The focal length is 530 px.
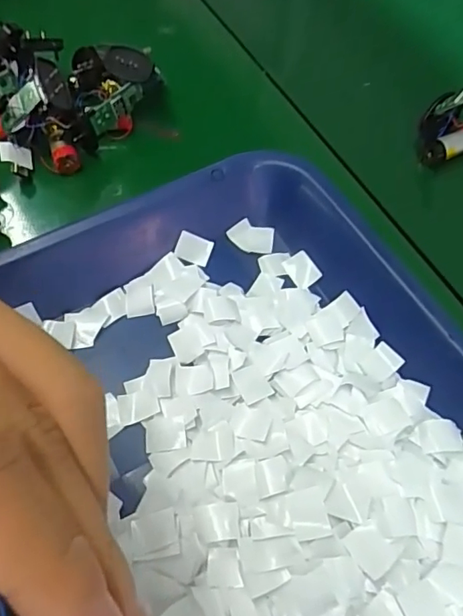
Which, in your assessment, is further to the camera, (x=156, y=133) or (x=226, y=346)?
(x=156, y=133)

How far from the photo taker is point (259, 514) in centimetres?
22.3

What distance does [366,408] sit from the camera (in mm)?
244

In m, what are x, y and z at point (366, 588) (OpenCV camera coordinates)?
(0.053, 0.110, 0.204)

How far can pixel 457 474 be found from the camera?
22.3cm

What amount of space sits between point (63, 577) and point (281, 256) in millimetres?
233

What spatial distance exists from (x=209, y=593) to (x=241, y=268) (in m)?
0.164

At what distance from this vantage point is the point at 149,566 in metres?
0.217

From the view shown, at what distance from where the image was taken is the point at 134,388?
0.259 metres

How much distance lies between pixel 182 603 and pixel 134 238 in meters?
0.177

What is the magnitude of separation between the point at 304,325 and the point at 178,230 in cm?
8.8

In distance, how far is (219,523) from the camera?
217 millimetres

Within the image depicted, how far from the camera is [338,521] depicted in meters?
0.215

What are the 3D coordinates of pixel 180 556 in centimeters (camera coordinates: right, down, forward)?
(-2.1, 10.3, 21.7)

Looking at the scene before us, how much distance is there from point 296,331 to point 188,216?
8.8cm

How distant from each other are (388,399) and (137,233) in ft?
0.509

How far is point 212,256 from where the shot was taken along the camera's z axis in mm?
302

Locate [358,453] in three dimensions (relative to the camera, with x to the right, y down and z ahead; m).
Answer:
(0.057, 0.065, 0.233)

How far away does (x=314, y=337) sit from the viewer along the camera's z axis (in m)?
0.271

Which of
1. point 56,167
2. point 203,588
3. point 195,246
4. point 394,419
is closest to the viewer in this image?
point 203,588

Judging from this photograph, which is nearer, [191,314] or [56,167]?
[191,314]

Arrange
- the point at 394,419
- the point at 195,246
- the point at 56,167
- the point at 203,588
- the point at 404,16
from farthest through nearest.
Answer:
1. the point at 404,16
2. the point at 56,167
3. the point at 195,246
4. the point at 394,419
5. the point at 203,588
